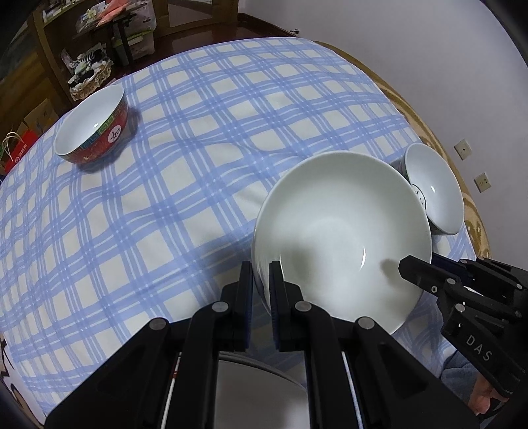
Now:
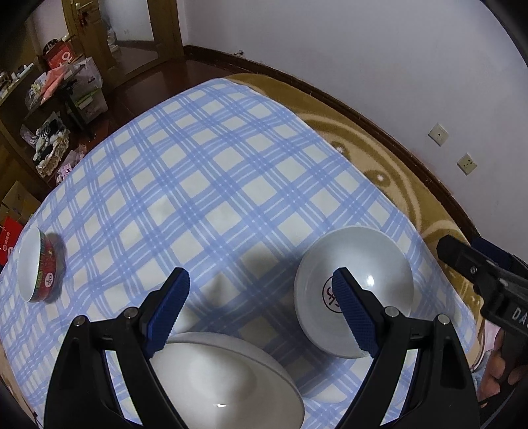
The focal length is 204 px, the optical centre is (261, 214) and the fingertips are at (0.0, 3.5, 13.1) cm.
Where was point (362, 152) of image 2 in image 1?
[416, 123]
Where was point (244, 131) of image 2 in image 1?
[322, 76]
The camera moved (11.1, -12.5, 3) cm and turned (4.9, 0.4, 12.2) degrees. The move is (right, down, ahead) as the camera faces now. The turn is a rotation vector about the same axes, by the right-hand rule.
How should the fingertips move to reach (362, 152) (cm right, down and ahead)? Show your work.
Same point in image 1: (416, 123)
Lens distortion: too large to triangulate
Depth by eye ≈ 28.6 cm
Right of the camera ≈ 16.1 cm
Down from the camera ≈ -10.0 cm
Offset = (right, down, depth) − fingertips = (16.1, -10.0, 28.6) − (0.0, 3.5, 13.1) = (16.1, -13.5, 15.5) cm
If I closed now, would that point be between the fingertips? no
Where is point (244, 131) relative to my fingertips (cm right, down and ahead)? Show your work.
Same point in image 1: (322, 76)
Lens distortion: too large to triangulate
Depth by eye ≈ 26.8 cm
Right of the camera ≈ -2.4 cm
Down from the camera ≈ -11.6 cm
Offset = (right, down, depth) − fingertips = (-2.4, -11.6, 26.8) − (0.0, 3.5, 13.1) = (-2.4, -15.1, 13.7) cm
If I closed now, would that point be between the fingertips? no
